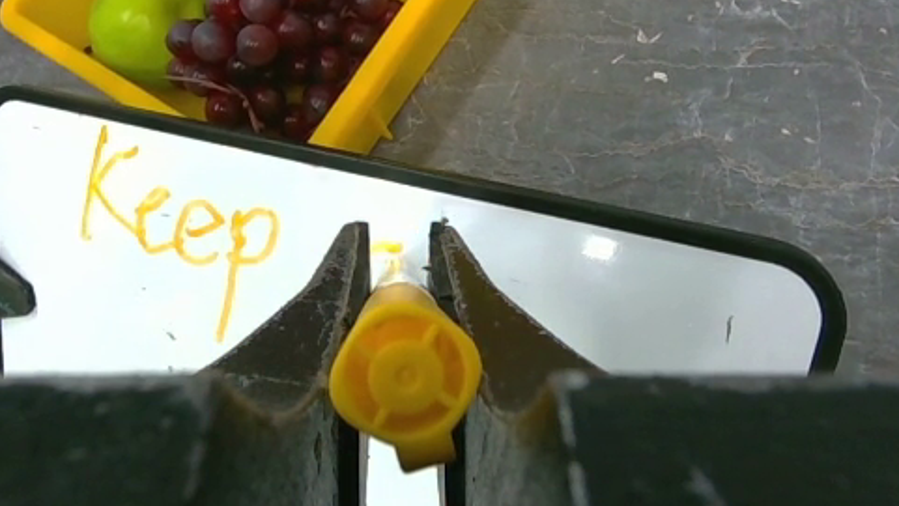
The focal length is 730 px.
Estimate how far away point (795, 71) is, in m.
0.351
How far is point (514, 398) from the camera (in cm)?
6.9
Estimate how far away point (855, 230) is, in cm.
31.6
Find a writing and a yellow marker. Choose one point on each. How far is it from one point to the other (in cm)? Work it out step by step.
Writing: pixel (197, 234), depth ≈ 25.3 cm
Yellow marker: pixel (404, 383), depth ≈ 7.7 cm
Difference across the image ≈ 7.4 cm
Depth difference = 25.3 - 7.7 = 17.6 cm
Total distance = sqrt(difference across the image^2 + depth difference^2) = sqrt(7.4^2 + 17.6^2) = 19.1 cm
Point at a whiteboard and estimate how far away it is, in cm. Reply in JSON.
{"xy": [159, 234], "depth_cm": 26.0}
